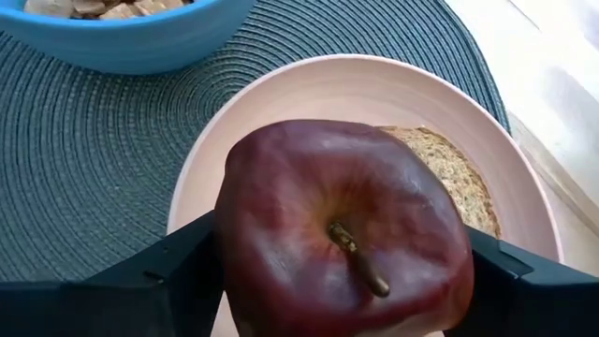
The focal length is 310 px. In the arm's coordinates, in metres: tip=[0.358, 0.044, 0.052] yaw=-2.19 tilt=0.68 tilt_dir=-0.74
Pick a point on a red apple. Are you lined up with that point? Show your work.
Red apple: pixel (342, 233)
Going straight down, the gripper lands at: (329, 219)
Offset right in the picture: about -0.005 m (measured parallel to the ground, though from here the point appears right of the landing spot)
Offset up in the picture: about -0.010 m
Picture right, in the arm's axes = (cos(yaw), sin(yaw)) = (cos(-2.19), sin(-2.19)) = (-0.580, -0.814)
Picture up, in the arm's axes = (-sin(yaw), cos(yaw)) = (0.814, -0.580)
Move = offset right * picture right + offset up * picture up = -0.005 * (-0.580, -0.814) + (-0.010) * (0.814, -0.580) = (-0.005, 0.010) m
New position = tip + move = (0.358, 0.044) + (-0.005, 0.010) = (0.353, 0.054) m
Length of the move = sqrt((-0.005)^2 + 0.010^2) = 0.011 m
Lined up (within 0.02 m)? 0.011 < 0.02, so yes
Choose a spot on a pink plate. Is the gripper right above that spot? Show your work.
Pink plate: pixel (280, 94)
Going straight down, the gripper lands at: (329, 219)
Offset right in the picture: about -0.018 m
Offset up in the picture: about 0.073 m
Picture right, in the arm's axes = (cos(yaw), sin(yaw)) = (cos(-2.19), sin(-2.19)) = (-0.580, -0.814)
Picture up, in the arm's axes = (-sin(yaw), cos(yaw)) = (0.814, -0.580)
Move = offset right * picture right + offset up * picture up = -0.018 * (-0.580, -0.814) + 0.073 * (0.814, -0.580) = (0.070, -0.028) m
New position = tip + move = (0.358, 0.044) + (0.070, -0.028) = (0.428, 0.016) m
Length of the move = sqrt(0.070^2 + (-0.028)^2) = 0.075 m
Lined up (within 0.02 m)? 0.075 >= 0.02, so no
